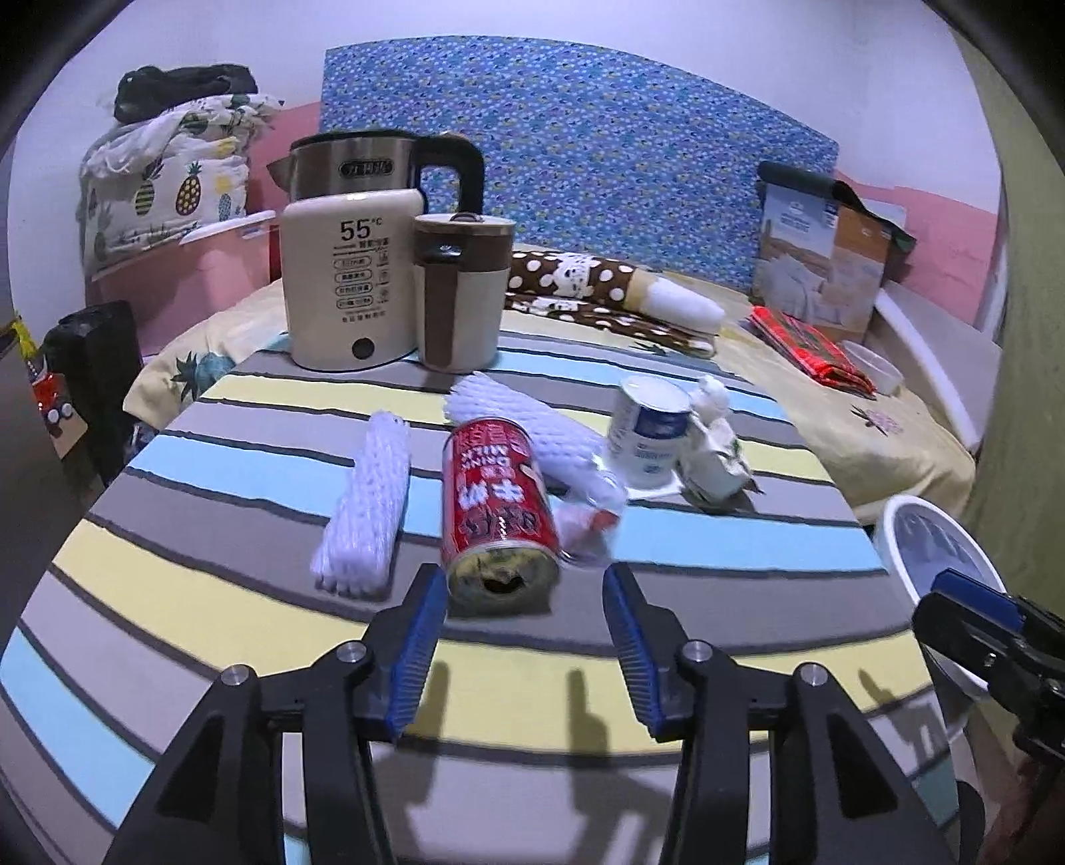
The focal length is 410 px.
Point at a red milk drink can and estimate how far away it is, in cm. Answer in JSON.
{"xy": [500, 541], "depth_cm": 15.1}
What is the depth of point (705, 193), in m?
1.110
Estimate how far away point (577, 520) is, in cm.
19.7
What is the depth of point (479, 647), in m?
0.161
